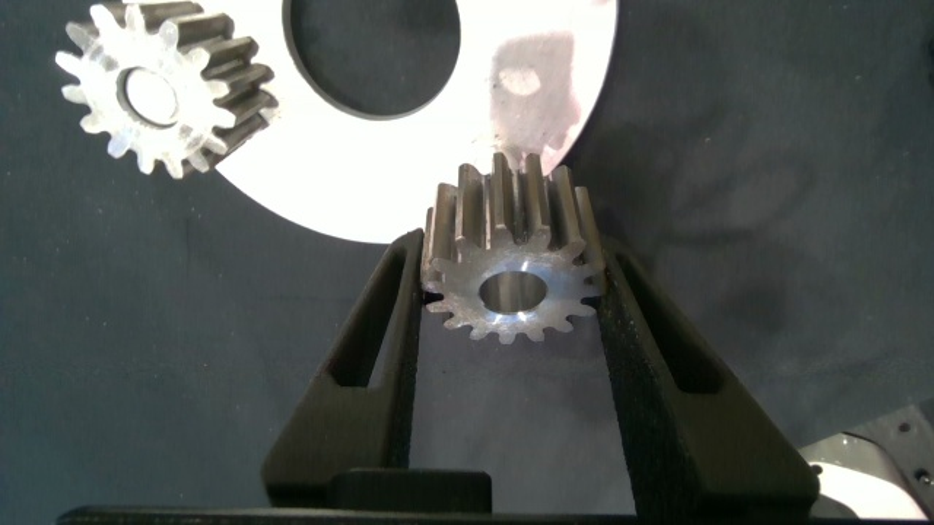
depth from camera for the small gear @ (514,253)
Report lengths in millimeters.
Maybe 98 millimeters.
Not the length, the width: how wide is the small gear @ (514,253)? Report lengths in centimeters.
Approximately 4 centimeters.
